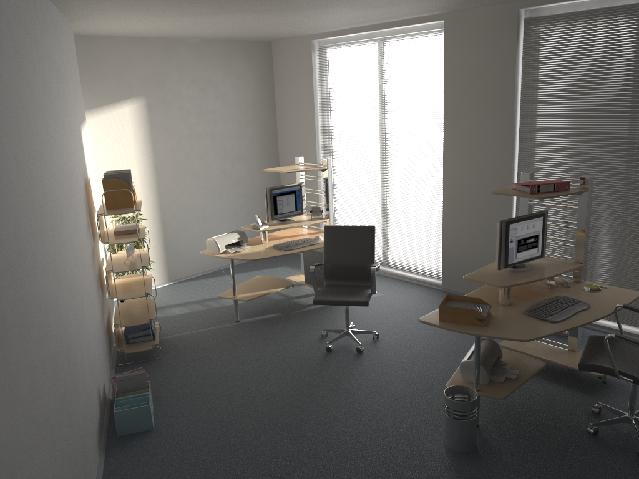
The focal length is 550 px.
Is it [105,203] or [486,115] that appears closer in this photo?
[105,203]

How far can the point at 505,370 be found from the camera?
156 inches

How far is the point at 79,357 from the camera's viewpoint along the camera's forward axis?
11.0 feet

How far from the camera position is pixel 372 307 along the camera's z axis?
5994mm

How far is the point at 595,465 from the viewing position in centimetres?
335

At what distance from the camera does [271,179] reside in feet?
26.2

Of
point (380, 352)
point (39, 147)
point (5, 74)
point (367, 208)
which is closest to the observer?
point (5, 74)

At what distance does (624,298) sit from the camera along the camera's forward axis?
13.0 feet

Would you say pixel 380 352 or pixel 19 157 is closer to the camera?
pixel 19 157

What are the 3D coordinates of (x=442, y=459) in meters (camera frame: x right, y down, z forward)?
(0.77, 1.38, 3.47)

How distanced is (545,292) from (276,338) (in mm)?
2482

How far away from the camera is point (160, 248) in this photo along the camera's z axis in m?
6.93

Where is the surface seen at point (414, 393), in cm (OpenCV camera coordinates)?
(73, 118, 425)

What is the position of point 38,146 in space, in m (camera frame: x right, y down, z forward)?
(-1.48, -0.49, 2.91)

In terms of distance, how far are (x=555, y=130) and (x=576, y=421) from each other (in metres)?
2.67

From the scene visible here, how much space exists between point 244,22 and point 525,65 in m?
2.78

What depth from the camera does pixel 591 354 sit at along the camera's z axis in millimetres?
3576

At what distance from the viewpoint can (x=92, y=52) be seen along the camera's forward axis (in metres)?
6.01

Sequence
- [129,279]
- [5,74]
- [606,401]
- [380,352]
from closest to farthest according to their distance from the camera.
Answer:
1. [5,74]
2. [606,401]
3. [380,352]
4. [129,279]

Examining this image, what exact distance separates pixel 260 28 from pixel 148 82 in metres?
1.50

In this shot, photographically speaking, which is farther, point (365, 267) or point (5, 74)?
point (365, 267)

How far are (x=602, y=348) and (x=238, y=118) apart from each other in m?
5.36

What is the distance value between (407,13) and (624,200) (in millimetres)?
2694
